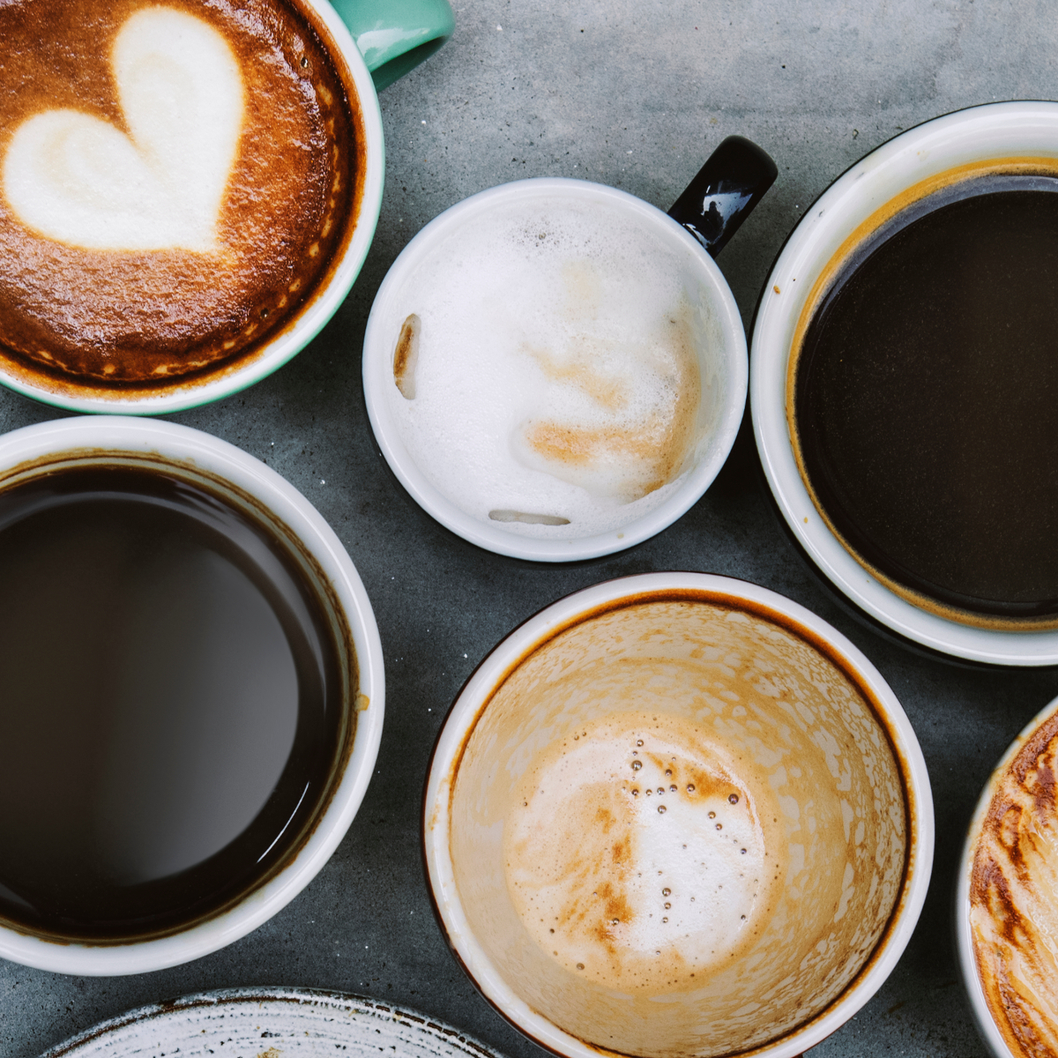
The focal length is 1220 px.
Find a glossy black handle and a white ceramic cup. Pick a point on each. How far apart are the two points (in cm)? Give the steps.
Glossy black handle: at (725, 191), depth ≈ 22.3 cm
White ceramic cup: at (713, 368), depth ≈ 22.8 cm
Offset in the image plane ≈ 3.2 cm
Depth offset = 22.8 − 22.3 = 0.5 cm
Distance = √(offset in the image plane² + depth offset²) = √(3.2² + 0.5²) = 3.2 cm
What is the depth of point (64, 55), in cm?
22.0
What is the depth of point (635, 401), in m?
0.240
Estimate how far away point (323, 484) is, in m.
0.247
